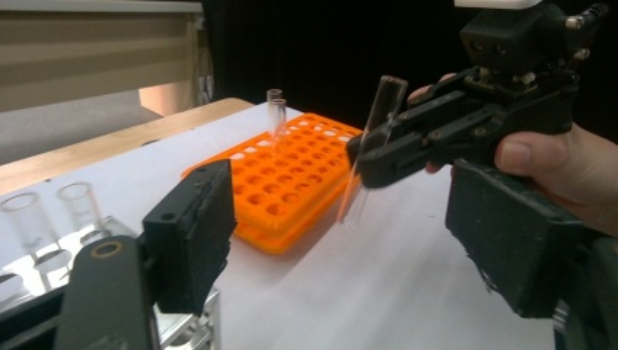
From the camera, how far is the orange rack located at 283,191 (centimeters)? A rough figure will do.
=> Approx. 30 centimeters
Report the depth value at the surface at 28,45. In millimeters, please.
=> Approx. 1175 millimeters
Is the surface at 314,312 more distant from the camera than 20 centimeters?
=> Yes
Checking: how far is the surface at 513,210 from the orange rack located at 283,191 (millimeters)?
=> Approx. 241 millimeters
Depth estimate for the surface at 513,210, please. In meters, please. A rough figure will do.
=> Approx. 0.07 meters
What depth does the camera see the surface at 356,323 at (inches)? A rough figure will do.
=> Approx. 10 inches
